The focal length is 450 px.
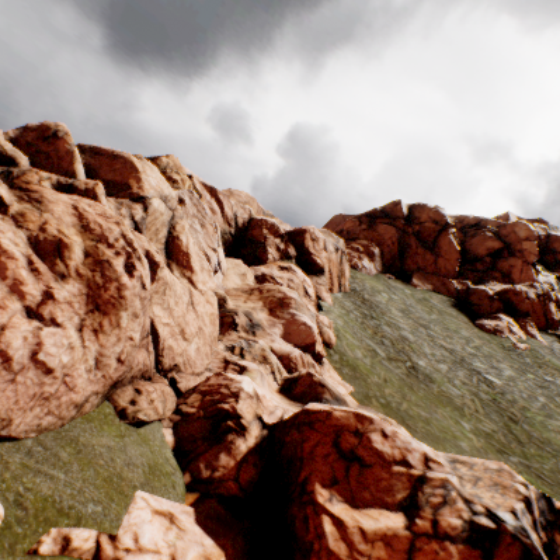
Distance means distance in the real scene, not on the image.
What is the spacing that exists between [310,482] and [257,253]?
94.7 feet

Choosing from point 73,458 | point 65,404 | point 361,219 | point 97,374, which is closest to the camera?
point 73,458

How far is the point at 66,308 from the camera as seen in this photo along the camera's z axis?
36.7 ft

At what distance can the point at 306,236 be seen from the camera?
41.9 meters

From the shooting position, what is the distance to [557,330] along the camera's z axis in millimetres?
59028

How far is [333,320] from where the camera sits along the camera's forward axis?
1429 inches

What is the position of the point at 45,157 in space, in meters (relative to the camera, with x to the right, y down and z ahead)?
(-8.57, -4.41, 15.92)

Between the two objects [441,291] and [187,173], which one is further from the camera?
[441,291]

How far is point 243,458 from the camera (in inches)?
488

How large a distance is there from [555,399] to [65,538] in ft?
144

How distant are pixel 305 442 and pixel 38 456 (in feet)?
22.7

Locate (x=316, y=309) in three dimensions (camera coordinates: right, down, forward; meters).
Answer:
(2.78, 2.53, 36.74)

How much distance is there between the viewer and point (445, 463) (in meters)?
13.4

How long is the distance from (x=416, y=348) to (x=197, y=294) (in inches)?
1065

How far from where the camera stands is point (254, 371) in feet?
61.4

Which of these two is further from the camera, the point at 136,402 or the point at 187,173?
the point at 187,173

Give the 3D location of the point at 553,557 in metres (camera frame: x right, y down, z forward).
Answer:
(7.14, 7.37, 12.15)

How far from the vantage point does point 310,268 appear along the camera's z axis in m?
41.8

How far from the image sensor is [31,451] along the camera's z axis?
927cm

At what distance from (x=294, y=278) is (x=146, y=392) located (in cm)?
2398

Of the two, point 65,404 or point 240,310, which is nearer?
point 65,404

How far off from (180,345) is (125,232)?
472cm

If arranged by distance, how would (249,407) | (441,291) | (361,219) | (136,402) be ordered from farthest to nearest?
(361,219), (441,291), (249,407), (136,402)
